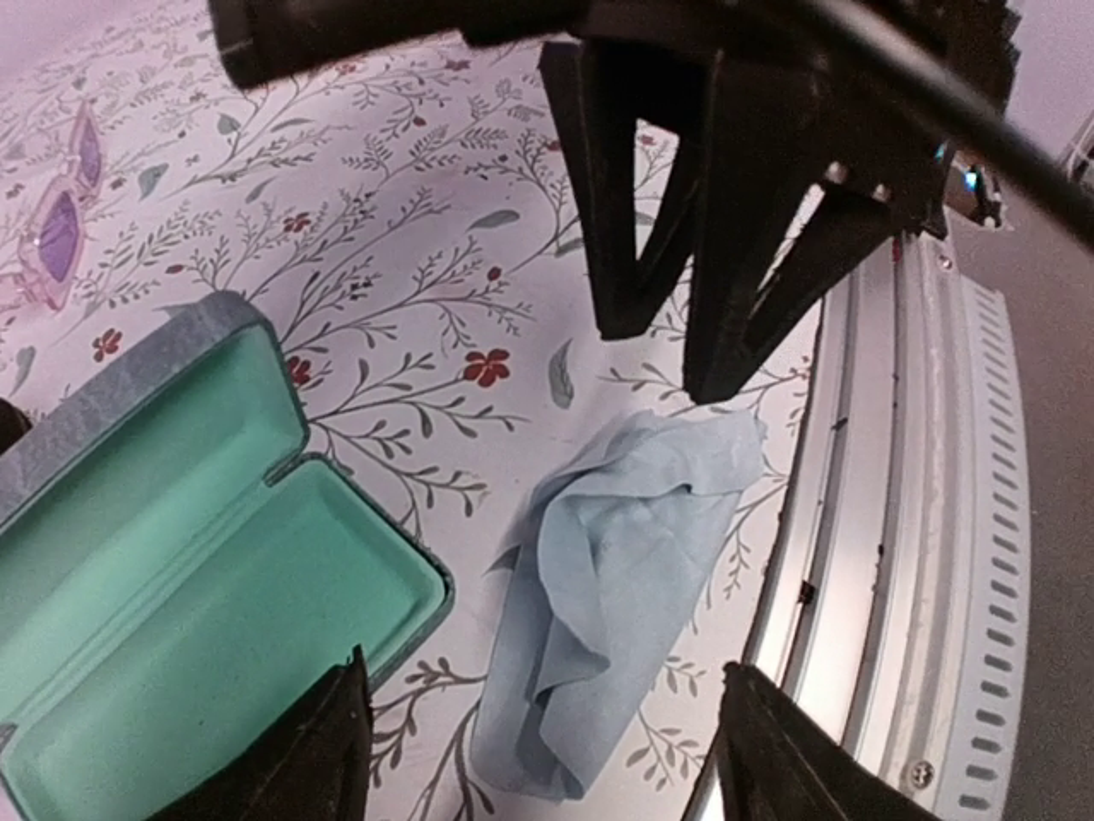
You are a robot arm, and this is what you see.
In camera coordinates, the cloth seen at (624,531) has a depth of 18.4 centimetres.
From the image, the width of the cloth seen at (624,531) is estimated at 5.9 centimetres.
